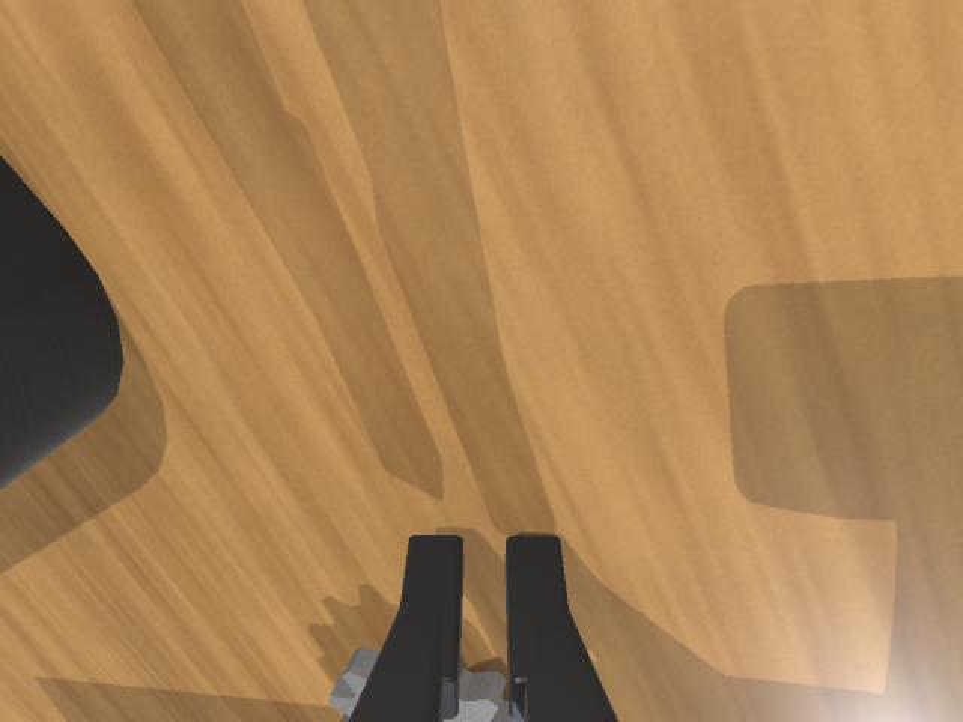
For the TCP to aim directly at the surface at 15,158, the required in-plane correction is 81 mm left and 64 mm up.
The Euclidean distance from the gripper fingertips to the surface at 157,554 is 86 mm.
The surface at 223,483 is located 58 mm from the end effector's fingertips.
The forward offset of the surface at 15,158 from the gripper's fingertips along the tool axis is 29 mm.
